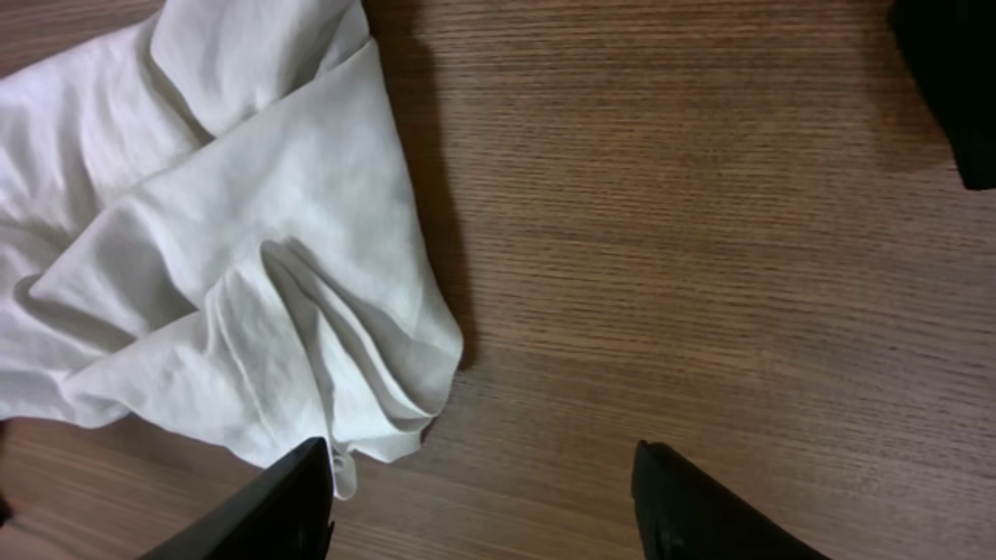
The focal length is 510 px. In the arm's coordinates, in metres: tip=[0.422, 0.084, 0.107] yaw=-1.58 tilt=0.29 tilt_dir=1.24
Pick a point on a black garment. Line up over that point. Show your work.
Black garment: pixel (945, 28)
Spot straight below the gripper: (574, 272)
Gap right in the image ~ 0.094 m
Gap up in the image ~ 0.083 m
Image right, in the arm's axes = (cos(yaw), sin(yaw)) = (cos(-1.58), sin(-1.58)) = (-0.009, -1.000)
Image up, in the arm's axes = (-sin(yaw), cos(yaw)) = (1.000, -0.009)
Move = gap right * image right + gap up * image up = 0.094 * (-0.009, -1.000) + 0.083 * (1.000, -0.009) = (0.082, -0.095) m
Goal = tip + move = (0.422, 0.084) + (0.082, -0.095) = (0.504, -0.011) m
Distance to move = sqrt(0.082**2 + (-0.095)**2) = 0.125 m
Lined up before the move (within 0.02 m)? 0.125 >= 0.02, so no
